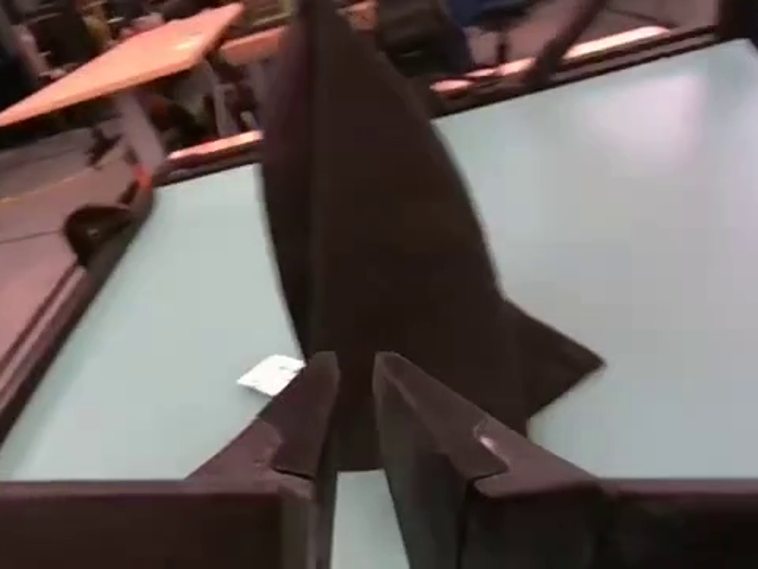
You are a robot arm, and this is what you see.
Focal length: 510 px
- sideways offset the white tag vs gripper
- Left 38mm.
- How far forward is the white tag, measured from the fingertips along where the gripper points?
- 218mm.
